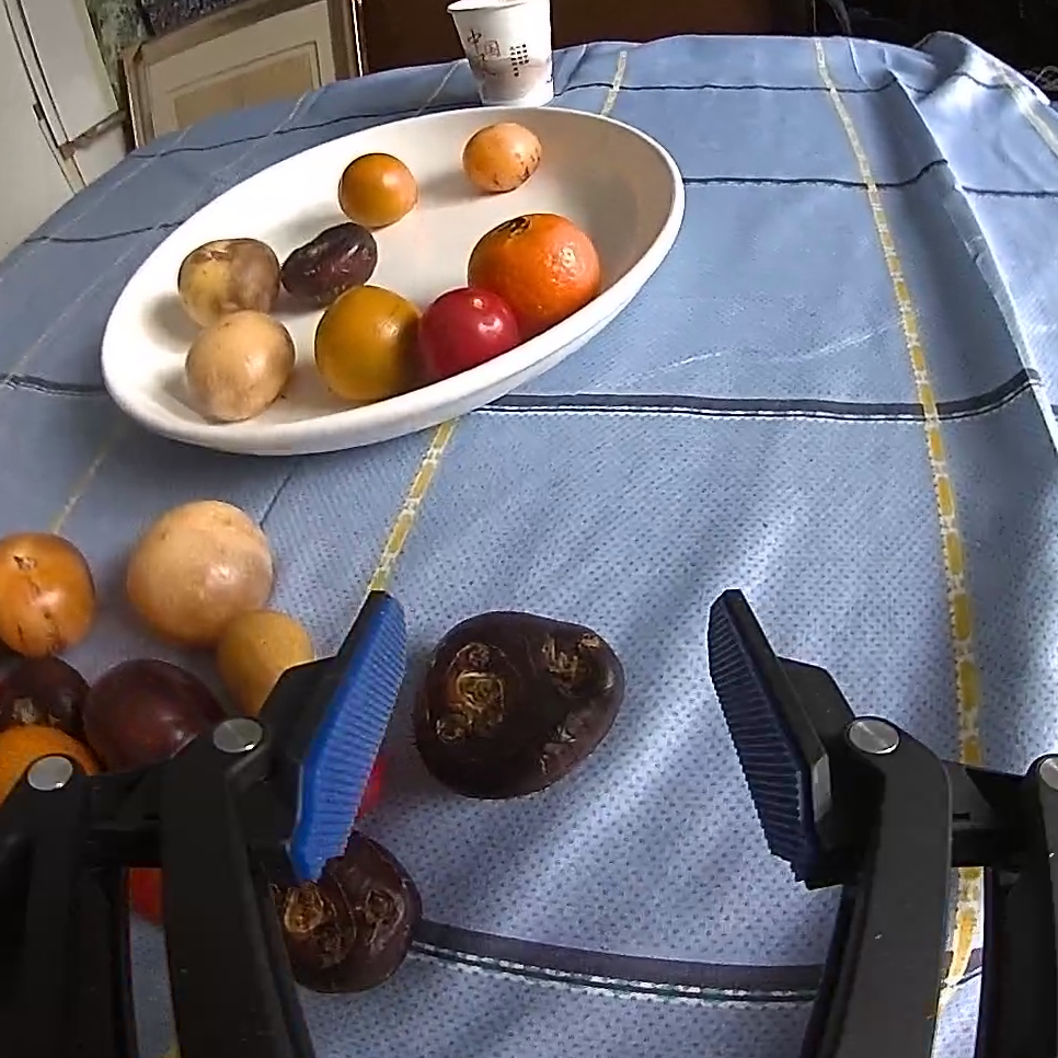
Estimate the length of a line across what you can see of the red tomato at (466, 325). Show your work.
Real span ~ 3.0 cm
Opposite edges: (419, 348), (509, 306)
Span in pixels = sqrt((509 - 419)**2 + (348 - 306)**2) = 99 px
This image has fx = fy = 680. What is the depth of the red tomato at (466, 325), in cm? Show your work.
Distance from the camera = focal length * real span / span in pixels = 680 * 3.0 / 99 = 20.6 cm
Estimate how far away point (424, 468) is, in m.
0.213
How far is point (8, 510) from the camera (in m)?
0.231
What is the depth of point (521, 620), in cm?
14.7
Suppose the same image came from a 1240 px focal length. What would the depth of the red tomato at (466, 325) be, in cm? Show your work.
Distance from the camera = focal length * real span / span in pixels = 1240 * 3.0 / 99 = 37.6 cm
